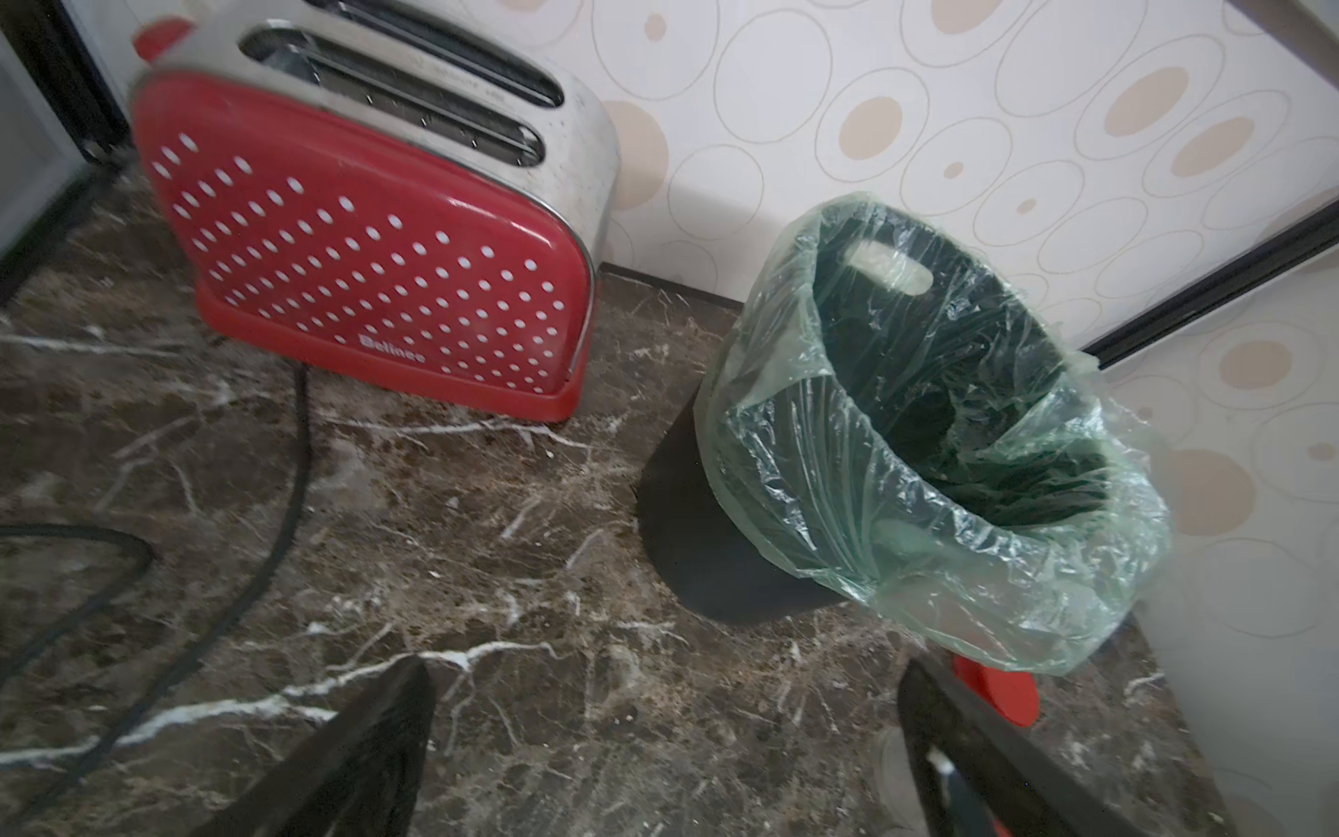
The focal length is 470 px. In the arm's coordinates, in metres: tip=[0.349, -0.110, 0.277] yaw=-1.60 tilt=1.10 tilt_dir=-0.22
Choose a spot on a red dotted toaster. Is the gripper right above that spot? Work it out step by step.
Red dotted toaster: pixel (377, 246)
Where the gripper would land: (519, 733)
Gap right in the picture ≈ -0.130 m
Gap up in the picture ≈ 0.213 m
Picture right, in the arm's axes = (cos(yaw), sin(yaw)) = (cos(-1.60), sin(-1.60)) = (-0.029, -1.000)
Picture up, in the arm's axes = (-sin(yaw), cos(yaw)) = (1.000, -0.029)
Move = gap right × picture right + gap up × picture up = -0.130 × (-0.029, -1.000) + 0.213 × (1.000, -0.029) = (0.217, 0.124) m
Goal = tip + move = (0.349, -0.110) + (0.217, 0.124) = (0.566, 0.014) m
Length of the move = √(0.217² + 0.124²) = 0.250 m
Lined up (within 0.02 m)? 0.250 ≥ 0.02, so no
